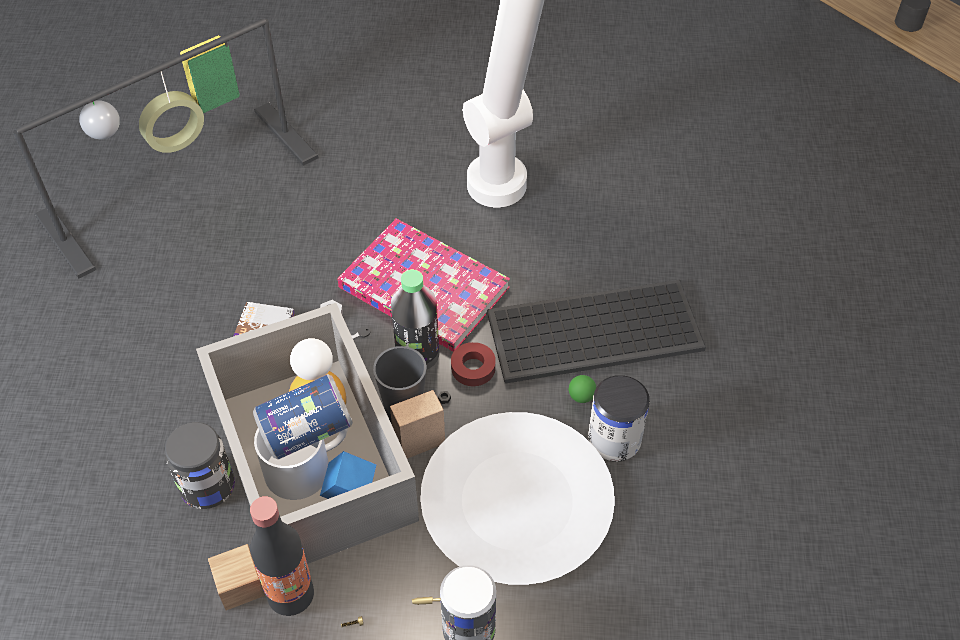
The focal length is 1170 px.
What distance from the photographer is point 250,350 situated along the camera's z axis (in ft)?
5.265

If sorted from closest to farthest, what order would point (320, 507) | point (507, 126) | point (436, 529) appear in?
point (320, 507) < point (436, 529) < point (507, 126)

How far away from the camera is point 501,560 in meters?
1.508

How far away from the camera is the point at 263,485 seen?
5.193ft

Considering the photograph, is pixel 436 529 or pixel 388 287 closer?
pixel 436 529

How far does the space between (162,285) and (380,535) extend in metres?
0.555

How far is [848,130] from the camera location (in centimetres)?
199.8

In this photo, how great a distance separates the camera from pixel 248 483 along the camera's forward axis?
1.452 meters

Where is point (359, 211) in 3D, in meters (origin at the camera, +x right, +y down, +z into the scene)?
(-0.195, -0.176, 1.888)

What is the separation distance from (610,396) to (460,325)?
0.286 m

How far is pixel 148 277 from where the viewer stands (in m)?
1.806

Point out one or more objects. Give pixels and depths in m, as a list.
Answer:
- keyboard [594,331]: 1.721 m

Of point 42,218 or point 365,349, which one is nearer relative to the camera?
point 365,349

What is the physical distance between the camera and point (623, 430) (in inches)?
60.55

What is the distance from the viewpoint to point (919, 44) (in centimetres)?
212.2

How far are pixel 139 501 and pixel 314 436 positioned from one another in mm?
281

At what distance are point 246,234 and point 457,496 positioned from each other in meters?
0.583

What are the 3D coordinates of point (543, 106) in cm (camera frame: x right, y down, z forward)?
(11.1, -37.2, 203.5)
